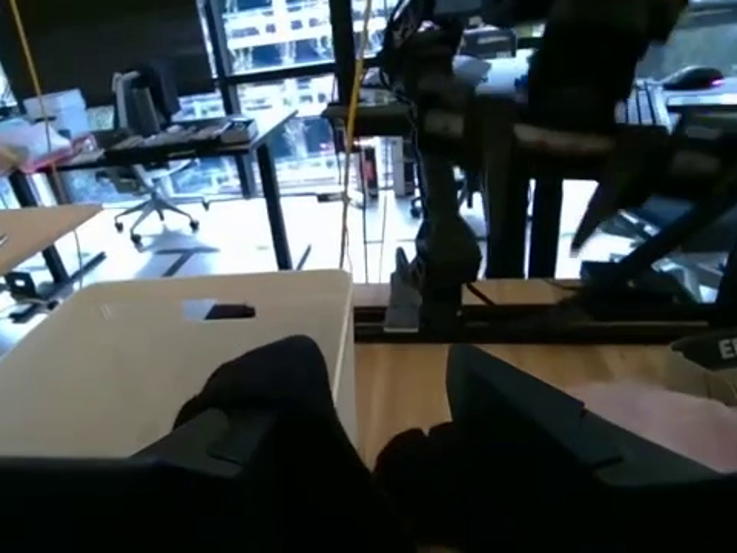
Prompt: Can you tell how far the bin wall at x=120, y=383 is from the camera?
Response: 54.0 centimeters.

Prompt: How far does the point at x=115, y=311 lie from the point of view of this shot?
Response: 52.5 centimeters.

Prompt: What's the distance to the point at x=410, y=43 from the camera position?
Response: 56.9 centimeters.

Prompt: Let me know the depth of the point at x=707, y=143.
Response: 30.3 centimeters.

Prompt: How far does the camera sit from the point at x=206, y=139?
Response: 199.7 centimeters.

Prompt: Range to the point at x=63, y=340?
Response: 46.8 centimeters.

Prompt: What's the camera depth reading for the point at x=341, y=289?
Response: 49.5 centimeters.

Prompt: please estimate depth for the point at x=565, y=100
Response: 31.2 centimeters.

